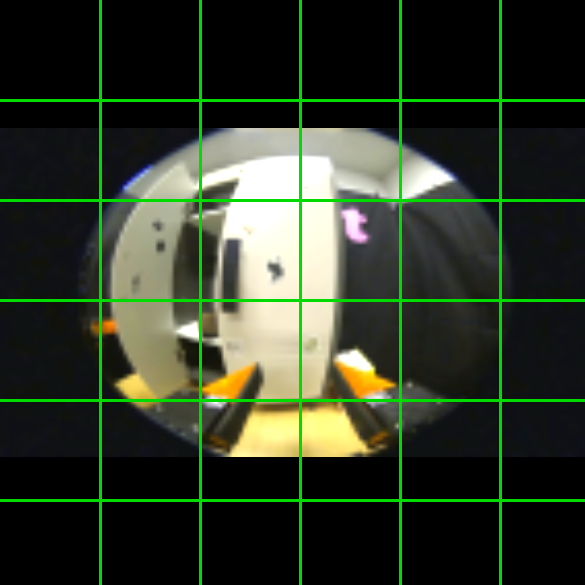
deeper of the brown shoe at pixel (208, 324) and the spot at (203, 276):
the spot at (203, 276)
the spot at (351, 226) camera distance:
82.3 centimetres
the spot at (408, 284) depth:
75.2 centimetres
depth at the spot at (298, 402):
43.3 centimetres
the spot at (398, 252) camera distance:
77.8 centimetres
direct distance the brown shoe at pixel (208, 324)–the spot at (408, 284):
110.2 centimetres
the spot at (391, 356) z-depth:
78.1 centimetres
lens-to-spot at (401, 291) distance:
77.7 centimetres
